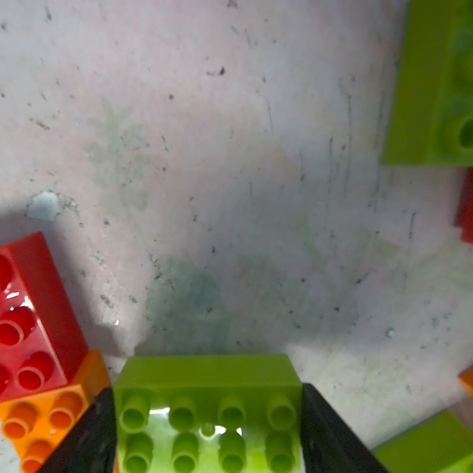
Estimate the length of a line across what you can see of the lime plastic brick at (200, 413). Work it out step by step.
Actual size ≈ 5.6 cm
Edges: (116, 414), (300, 413)
Apparent size = √((300 - 116)² + (414 - 413)²) = 184 px
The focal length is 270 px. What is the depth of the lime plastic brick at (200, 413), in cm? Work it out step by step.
Distance = focal length · actual size / apparent size = 270 · 5.6 / 184 = 8.2 cm
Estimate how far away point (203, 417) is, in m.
0.083
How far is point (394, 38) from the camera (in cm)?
8.9
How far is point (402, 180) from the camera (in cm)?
10.0
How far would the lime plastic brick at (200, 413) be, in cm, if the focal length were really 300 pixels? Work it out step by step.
Distance = focal length · actual size / apparent size = 300 · 5.6 / 184 = 9.1 cm
